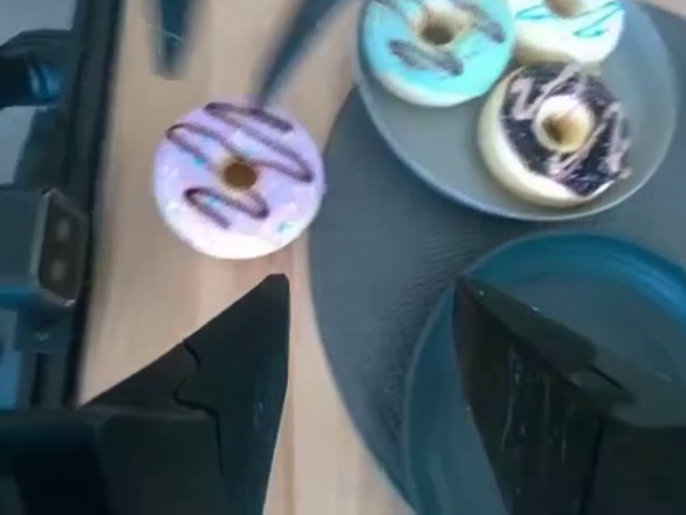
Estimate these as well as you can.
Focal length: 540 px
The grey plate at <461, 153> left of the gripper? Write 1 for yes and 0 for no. 0
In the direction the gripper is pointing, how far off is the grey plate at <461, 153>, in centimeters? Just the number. 19.4
